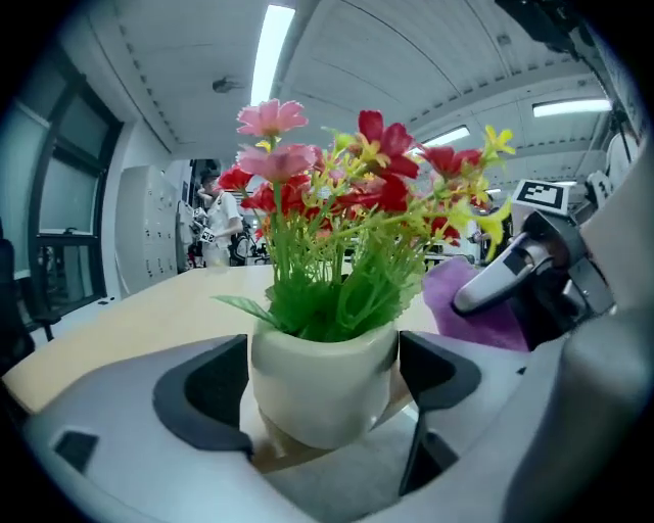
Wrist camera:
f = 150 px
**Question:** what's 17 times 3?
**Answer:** 51

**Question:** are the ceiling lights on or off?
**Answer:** they're on

**Question:** farther from camera: the spot at pixel x=270, y=276 or the person near x=217, y=220? Answer in a sentence.
**Answer:** Of the pair the spot at pixel x=270, y=276 and the person near x=217, y=220, the one farther out is the person near x=217, y=220.

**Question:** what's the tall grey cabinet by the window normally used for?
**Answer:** storing things

**Question:** How far off is the spot at pixel x=270, y=276 from the person near x=217, y=220, in cm? Answer in a sentence.
**Answer:** From the person near x=217, y=220 to the spot at pixel x=270, y=276 it is 83.8 cm.

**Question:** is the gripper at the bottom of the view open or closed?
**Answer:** open, around the pot

